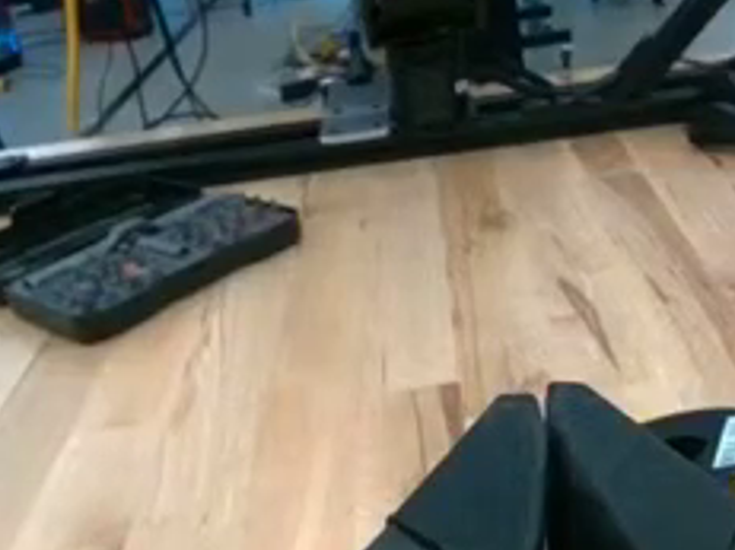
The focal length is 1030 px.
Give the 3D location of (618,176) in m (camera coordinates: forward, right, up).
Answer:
(0.663, 0.165, 0.065)

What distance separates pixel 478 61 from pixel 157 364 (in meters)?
0.394

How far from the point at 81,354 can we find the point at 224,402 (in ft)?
0.353

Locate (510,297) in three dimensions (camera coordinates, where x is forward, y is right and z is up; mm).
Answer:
(536, 75, -11)

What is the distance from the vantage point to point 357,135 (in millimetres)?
770

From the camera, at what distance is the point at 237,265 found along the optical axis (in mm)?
621

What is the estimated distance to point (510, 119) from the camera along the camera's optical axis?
2.481 ft

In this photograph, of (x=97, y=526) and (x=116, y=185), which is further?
(x=116, y=185)

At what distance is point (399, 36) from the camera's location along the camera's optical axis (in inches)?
28.93

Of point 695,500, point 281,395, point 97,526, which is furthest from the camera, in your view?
point 281,395

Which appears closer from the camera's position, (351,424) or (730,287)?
(351,424)

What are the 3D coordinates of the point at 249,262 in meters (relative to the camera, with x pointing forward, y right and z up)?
(0.629, -0.070, 0.008)

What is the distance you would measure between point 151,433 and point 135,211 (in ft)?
0.858

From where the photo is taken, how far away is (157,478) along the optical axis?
44.1 centimetres

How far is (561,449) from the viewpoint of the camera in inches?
3.46

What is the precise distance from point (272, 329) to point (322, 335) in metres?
0.030

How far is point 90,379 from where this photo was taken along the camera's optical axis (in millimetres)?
528

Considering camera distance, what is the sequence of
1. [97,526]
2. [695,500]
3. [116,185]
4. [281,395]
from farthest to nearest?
[116,185], [281,395], [97,526], [695,500]

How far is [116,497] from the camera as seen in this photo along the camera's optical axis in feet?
1.422

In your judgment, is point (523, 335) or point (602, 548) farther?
point (523, 335)

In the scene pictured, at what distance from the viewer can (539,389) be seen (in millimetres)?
451

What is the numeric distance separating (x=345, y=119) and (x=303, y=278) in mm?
238

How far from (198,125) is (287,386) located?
447 millimetres
